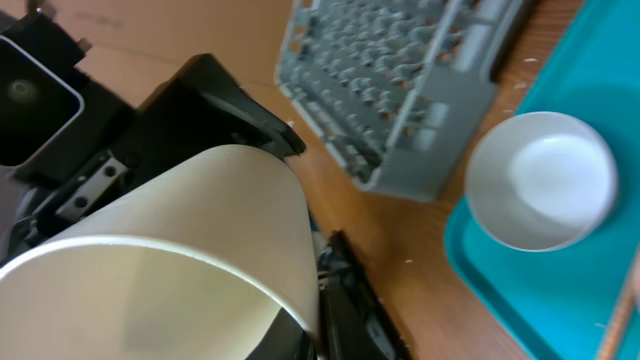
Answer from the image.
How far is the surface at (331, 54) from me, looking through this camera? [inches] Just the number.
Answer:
26.5
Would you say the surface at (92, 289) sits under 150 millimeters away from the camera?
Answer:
yes
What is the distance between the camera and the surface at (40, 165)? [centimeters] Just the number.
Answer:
14.9
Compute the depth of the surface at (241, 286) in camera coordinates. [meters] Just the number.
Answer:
0.120
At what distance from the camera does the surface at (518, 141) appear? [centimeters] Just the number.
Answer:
31.4
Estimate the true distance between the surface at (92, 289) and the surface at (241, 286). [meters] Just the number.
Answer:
0.047
